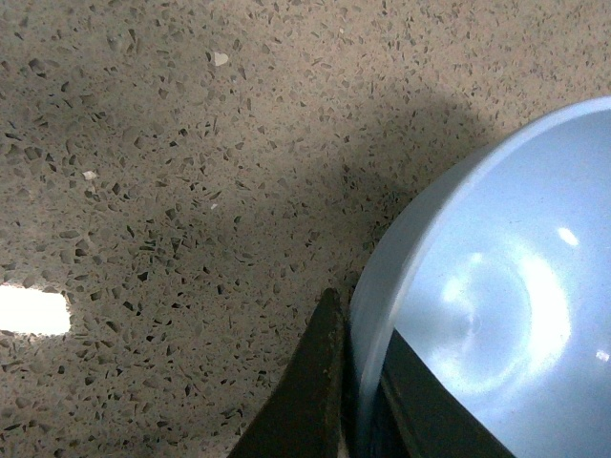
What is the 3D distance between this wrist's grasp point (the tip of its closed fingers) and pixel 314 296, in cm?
2.1

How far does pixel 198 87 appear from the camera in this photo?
0.345 feet

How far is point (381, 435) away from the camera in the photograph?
74 mm

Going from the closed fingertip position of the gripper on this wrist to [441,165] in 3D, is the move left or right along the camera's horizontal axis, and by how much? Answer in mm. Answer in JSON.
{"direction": "right", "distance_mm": 41}

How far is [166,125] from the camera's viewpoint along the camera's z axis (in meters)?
0.102

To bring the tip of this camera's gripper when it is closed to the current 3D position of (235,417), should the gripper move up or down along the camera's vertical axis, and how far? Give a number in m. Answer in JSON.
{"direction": "down", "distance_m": 0.035}

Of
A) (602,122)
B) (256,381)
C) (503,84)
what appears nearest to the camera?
(602,122)

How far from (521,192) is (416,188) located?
0.111 ft

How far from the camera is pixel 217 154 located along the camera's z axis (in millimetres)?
108

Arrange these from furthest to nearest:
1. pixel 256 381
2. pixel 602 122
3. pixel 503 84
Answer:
pixel 503 84 > pixel 256 381 > pixel 602 122

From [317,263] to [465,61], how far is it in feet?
0.334

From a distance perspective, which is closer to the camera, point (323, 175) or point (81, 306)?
point (81, 306)

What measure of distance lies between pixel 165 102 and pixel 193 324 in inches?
2.41

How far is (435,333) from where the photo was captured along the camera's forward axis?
127 millimetres

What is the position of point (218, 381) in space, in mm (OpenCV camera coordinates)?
(-25, 42, 109)

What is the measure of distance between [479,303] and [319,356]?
0.281ft

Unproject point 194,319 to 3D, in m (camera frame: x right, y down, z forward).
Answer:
(-0.031, 0.024, 0.107)

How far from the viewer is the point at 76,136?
9.4 cm

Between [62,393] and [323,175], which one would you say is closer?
[62,393]

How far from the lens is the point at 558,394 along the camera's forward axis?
142 millimetres

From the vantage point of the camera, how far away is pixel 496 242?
0.434 ft

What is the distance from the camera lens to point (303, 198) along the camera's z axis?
11.9 cm

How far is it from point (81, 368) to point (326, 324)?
0.210 ft

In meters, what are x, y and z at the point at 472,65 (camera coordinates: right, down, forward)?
(0.067, -0.068, 0.151)

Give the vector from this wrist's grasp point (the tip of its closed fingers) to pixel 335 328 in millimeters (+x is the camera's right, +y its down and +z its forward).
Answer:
(-4, 1, -21)

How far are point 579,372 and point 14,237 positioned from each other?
0.188 meters
